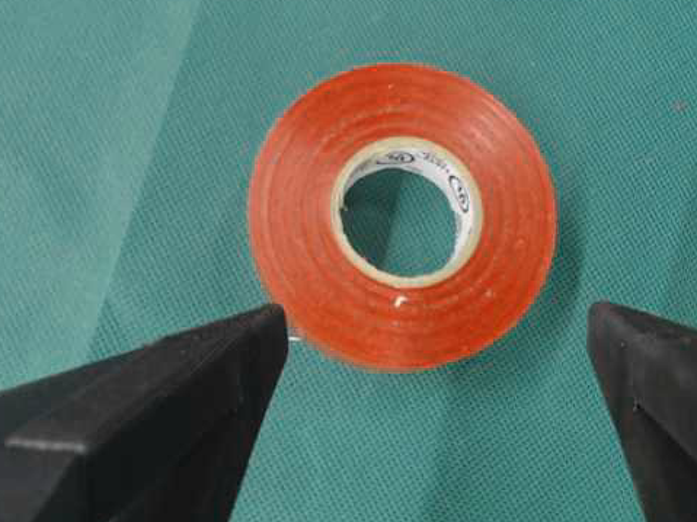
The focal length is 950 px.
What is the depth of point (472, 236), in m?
0.227
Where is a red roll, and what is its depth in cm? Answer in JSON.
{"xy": [419, 119], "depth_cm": 22.8}
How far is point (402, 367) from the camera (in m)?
0.218
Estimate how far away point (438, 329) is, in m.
0.221
